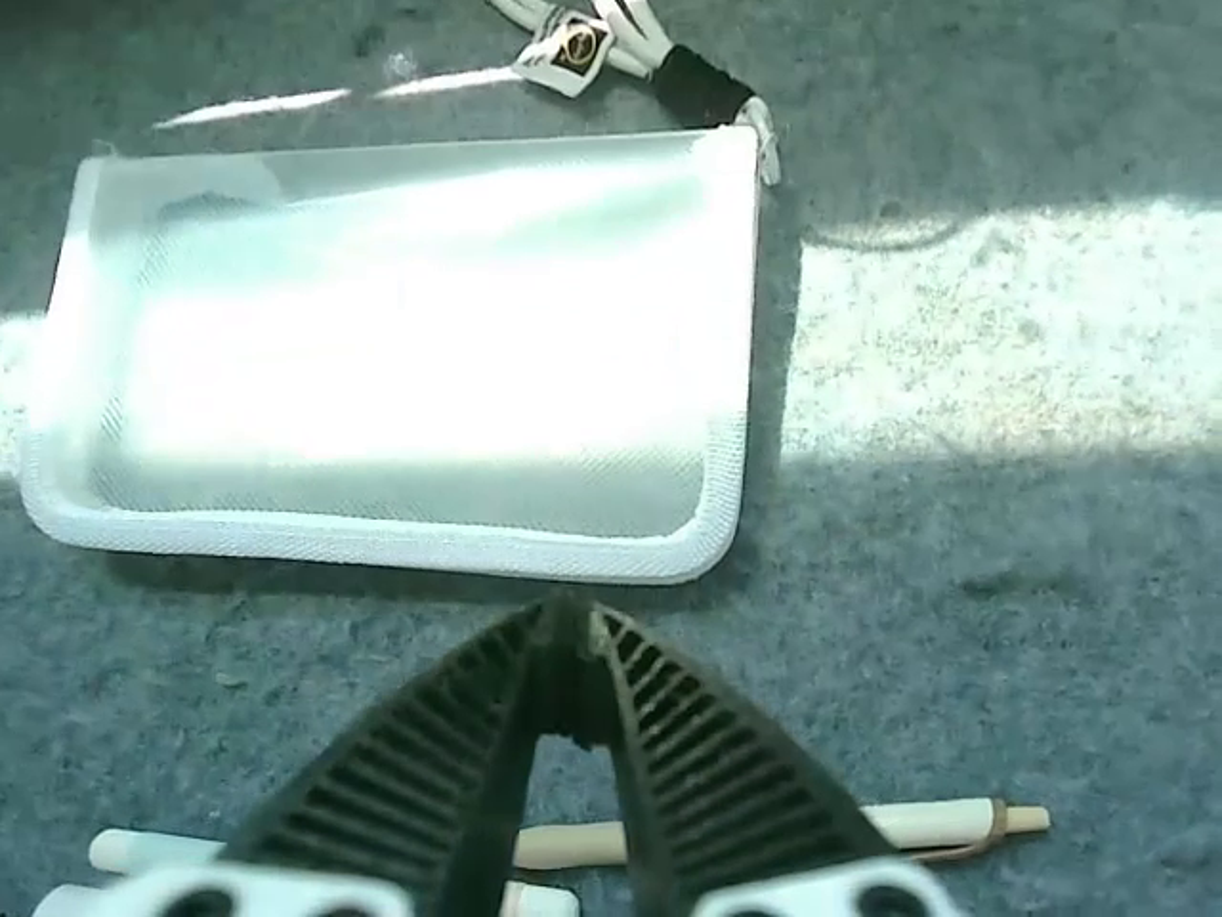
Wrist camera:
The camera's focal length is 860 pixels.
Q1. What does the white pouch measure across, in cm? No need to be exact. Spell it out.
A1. fourteen centimetres

